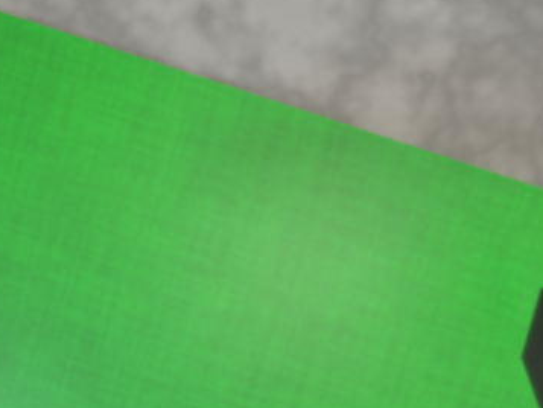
pixel x=5, y=293 depth value: 14.1 centimeters.
pixel x=32, y=239 depth: 14.0 centimeters.
camera range to pixel x=196, y=125: 13.6 centimeters.
real distance pixel x=32, y=239 to pixel x=5, y=293: 1.3 centimeters.
